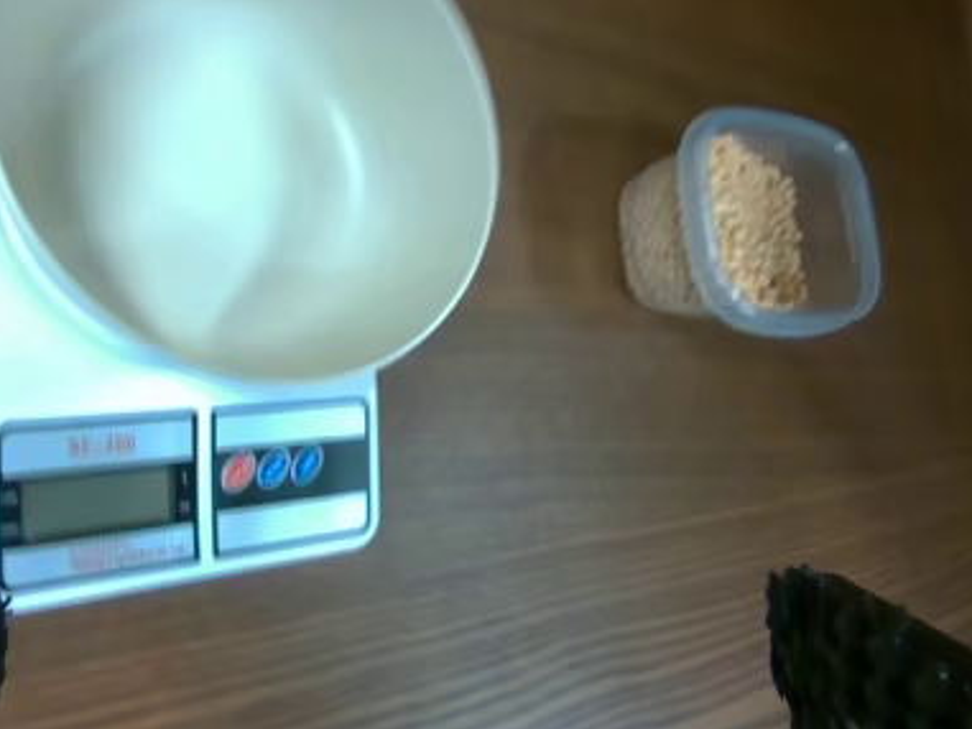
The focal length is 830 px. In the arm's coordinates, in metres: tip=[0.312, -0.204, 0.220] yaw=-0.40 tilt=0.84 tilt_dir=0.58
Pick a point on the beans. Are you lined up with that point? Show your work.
Beans: at (756, 228)
Spot straight below the gripper: (60, 529)
Offset right in the image ≈ 0.348 m
Offset up in the image ≈ 0.159 m
Image right, in the arm's axes = (cos(yaw), sin(yaw)) = (cos(-0.40), sin(-0.40)) = (0.921, -0.389)
Image up, in the arm's axes = (-sin(yaw), cos(yaw)) = (0.389, 0.921)
Move = offset right * image right + offset up * image up = 0.348 * (0.921, -0.389) + 0.159 * (0.389, 0.921) = (0.382, 0.011) m
Goal = tip + move = (0.312, -0.204) + (0.382, 0.011) = (0.694, -0.193) m
Distance to move = sqrt(0.382^2 + 0.011^2) = 0.382 m
Lined up (within 0.02 m)? 0.382 >= 0.02, so no
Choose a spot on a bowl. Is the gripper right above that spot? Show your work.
Bowl: at (228, 110)
Spot straight below the gripper: (60, 529)
Offset right in the image ≈ 0.041 m
Offset up in the image ≈ 0.151 m
Image right, in the arm's axes = (cos(yaw), sin(yaw)) = (cos(-0.40), sin(-0.40)) = (0.921, -0.389)
Image up, in the arm's axes = (-sin(yaw), cos(yaw)) = (0.389, 0.921)
Move = offset right * image right + offset up * image up = 0.041 * (0.921, -0.389) + 0.151 * (0.389, 0.921) = (0.097, 0.123) m
Goal = tip + move = (0.312, -0.204) + (0.097, 0.123) = (0.409, -0.081) m
Distance to move = sqrt(0.097^2 + 0.123^2) = 0.157 m
Lined up (within 0.02 m)? 0.157 >= 0.02, so no
